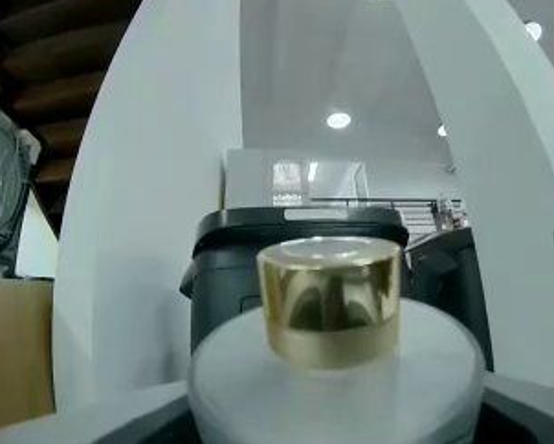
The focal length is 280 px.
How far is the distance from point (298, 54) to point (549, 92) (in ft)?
16.581

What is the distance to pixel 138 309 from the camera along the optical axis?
630mm

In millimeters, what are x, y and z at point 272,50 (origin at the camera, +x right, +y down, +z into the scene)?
(-158, -3030, 4562)

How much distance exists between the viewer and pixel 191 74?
1.087 metres

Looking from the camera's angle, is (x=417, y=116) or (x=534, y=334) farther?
(x=417, y=116)

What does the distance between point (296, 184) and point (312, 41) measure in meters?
3.956

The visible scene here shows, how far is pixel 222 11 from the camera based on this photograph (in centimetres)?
157.7

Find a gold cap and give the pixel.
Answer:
(329, 301)

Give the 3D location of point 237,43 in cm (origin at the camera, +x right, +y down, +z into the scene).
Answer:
(-41.0, -167.2, 240.9)

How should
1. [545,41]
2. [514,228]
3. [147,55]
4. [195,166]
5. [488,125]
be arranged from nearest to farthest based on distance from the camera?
[514,228] < [488,125] < [147,55] < [195,166] < [545,41]

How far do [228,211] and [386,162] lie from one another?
6603 mm

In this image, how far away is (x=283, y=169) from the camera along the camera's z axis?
1.822m

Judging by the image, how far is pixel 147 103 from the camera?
0.698 m

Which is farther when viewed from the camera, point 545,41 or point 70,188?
point 545,41

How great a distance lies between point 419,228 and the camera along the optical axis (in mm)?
5789

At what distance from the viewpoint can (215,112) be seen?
1617mm

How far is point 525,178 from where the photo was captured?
368mm

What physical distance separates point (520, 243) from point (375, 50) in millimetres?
5306
